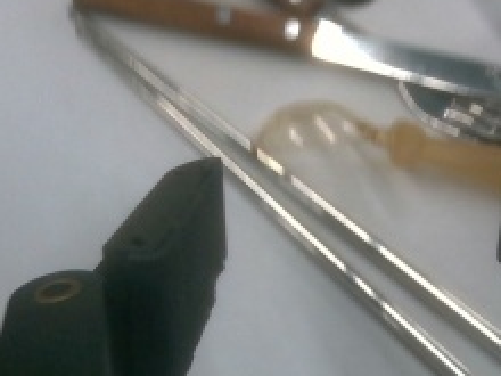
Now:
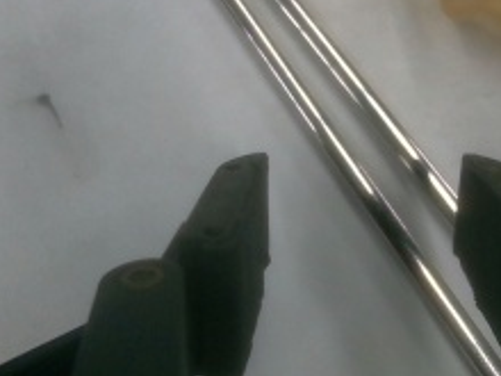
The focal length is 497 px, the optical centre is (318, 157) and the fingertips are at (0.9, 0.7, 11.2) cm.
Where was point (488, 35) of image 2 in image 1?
[431, 174]
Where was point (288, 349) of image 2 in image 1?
out of view
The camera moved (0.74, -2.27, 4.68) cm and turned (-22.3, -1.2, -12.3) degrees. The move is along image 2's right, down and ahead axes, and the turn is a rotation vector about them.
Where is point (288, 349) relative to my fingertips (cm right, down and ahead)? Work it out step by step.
Match in image 1: out of view, so can't triangulate
Depth by eye ≈ 12.7 cm
Right of the camera = (x - centre x) * depth / focal length = (288 - 318) * 12.7 / 497 = -0.8 cm
Down from the camera = (y - centre y) * depth / focal length = (349 - 157) * 12.7 / 497 = 4.9 cm
Offset = (right, down, depth) - fingertips = (-0.8, 4.9, 12.7) - (0.9, 0.7, 11.2) = (-1.7, 4.2, 1.5) cm
Would the fingertips close on that exact spot? no
